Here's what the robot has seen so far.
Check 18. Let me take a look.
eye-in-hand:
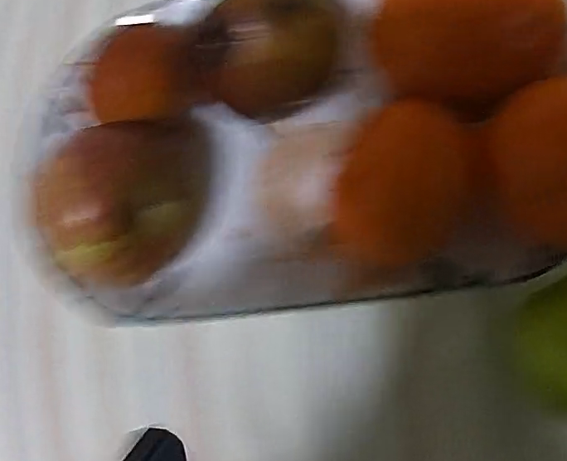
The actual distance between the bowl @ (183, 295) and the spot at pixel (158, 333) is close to 3 cm.
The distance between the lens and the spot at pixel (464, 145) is 16 cm.
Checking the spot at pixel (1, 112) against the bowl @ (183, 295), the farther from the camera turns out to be the spot at pixel (1, 112).
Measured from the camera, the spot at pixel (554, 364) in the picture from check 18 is 16 cm away.
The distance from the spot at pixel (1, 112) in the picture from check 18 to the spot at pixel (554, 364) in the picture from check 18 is 33 cm.
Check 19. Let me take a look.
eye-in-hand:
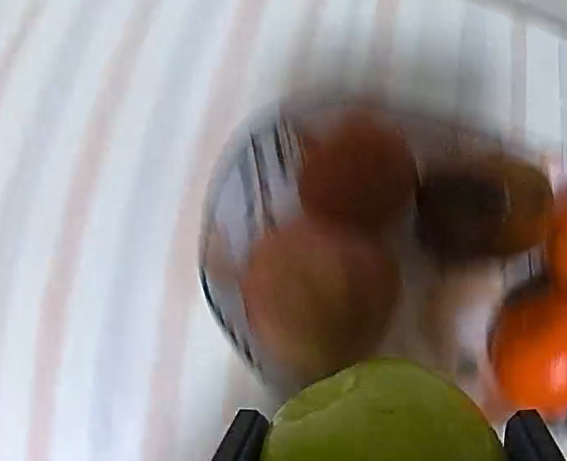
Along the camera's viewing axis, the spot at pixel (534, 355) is 21 cm out.
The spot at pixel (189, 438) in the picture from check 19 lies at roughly 23 cm from the camera.
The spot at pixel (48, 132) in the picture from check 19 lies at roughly 26 cm from the camera.
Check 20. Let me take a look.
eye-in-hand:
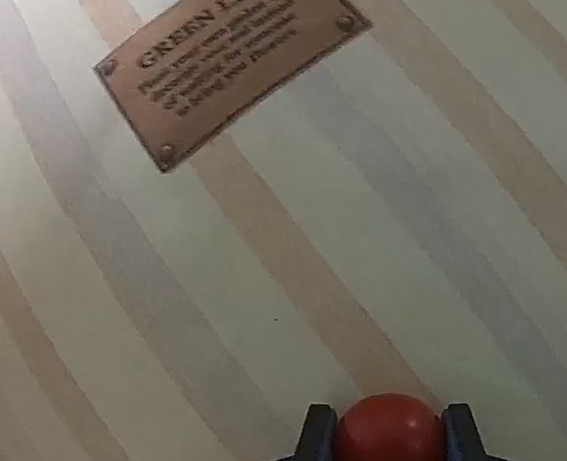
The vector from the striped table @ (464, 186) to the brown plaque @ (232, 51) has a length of 8 cm.
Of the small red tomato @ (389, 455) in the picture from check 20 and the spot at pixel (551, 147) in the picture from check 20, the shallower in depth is the small red tomato @ (389, 455) in the picture from check 20.
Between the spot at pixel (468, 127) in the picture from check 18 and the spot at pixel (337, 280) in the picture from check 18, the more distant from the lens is the spot at pixel (337, 280) in the picture from check 18.
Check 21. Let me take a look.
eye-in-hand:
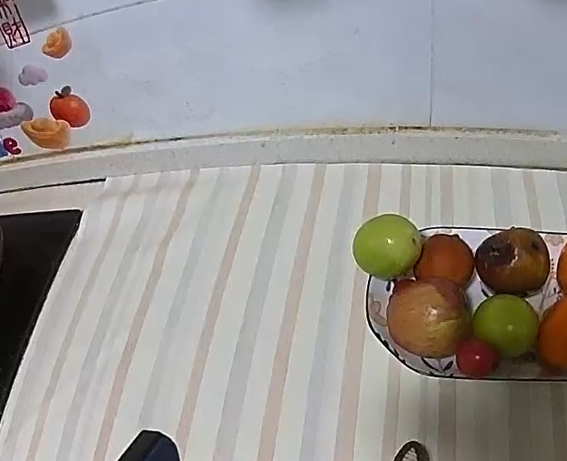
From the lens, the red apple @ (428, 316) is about 37 cm away.
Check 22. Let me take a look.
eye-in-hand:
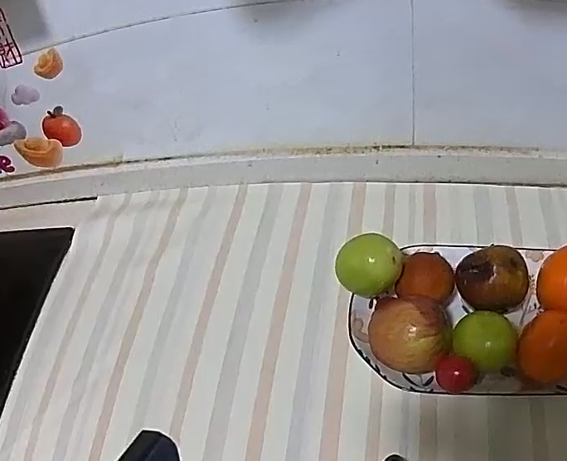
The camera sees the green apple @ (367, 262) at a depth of 42 cm.
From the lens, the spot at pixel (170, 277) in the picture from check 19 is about 25 cm away.
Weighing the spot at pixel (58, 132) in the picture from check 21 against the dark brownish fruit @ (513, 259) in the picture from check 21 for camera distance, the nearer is the dark brownish fruit @ (513, 259) in the picture from check 21.
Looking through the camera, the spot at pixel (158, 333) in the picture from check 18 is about 23 cm away.
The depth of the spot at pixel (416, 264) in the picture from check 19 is 26 cm.
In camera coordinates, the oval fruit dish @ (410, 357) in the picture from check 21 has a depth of 39 cm.
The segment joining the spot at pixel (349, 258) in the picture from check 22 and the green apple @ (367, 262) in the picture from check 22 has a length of 2 cm.
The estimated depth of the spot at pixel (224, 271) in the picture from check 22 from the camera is 55 cm.
